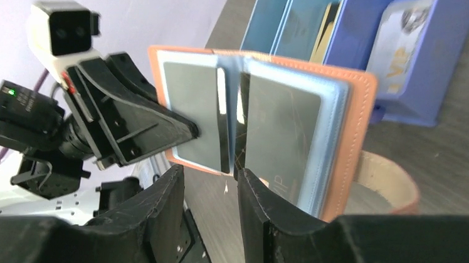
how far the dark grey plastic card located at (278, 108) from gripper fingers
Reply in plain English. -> I'd put it at 2.1 inches.
